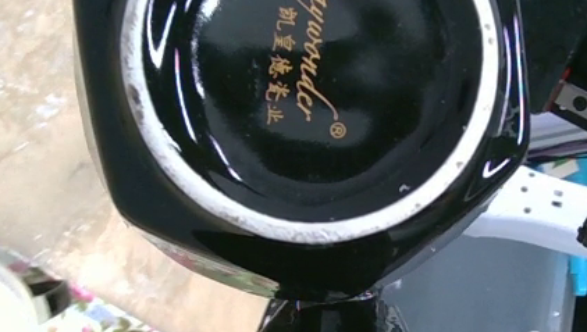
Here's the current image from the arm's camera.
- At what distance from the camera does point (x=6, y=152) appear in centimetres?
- about 39.2cm
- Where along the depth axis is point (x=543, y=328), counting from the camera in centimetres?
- about 83.9cm
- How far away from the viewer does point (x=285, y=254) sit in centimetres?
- about 9.4cm
